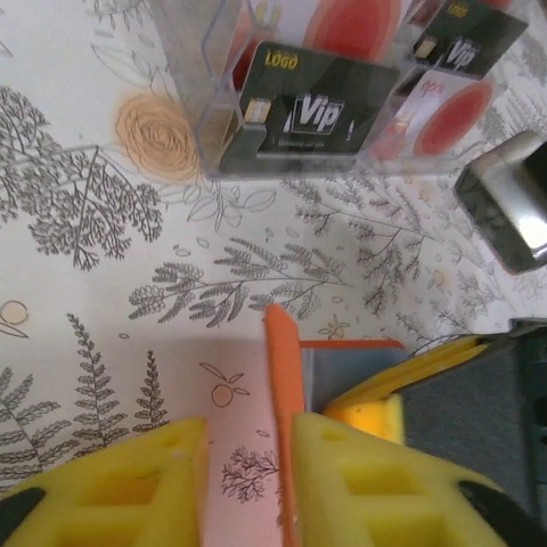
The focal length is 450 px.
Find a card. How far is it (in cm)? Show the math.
Pixel: (318, 101)
Edge pixels: (304, 153), (326, 54)
Apparent size = sqrt((326 - 304)**2 + (153 - 54)**2) = 101 px
Physical size ~ 4.4 cm
Depth = focal length * physical size / apparent size = 450 * 4.4 / 101 = 19.6 cm
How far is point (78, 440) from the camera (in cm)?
12.9
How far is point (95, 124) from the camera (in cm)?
16.4
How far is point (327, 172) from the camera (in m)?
0.22
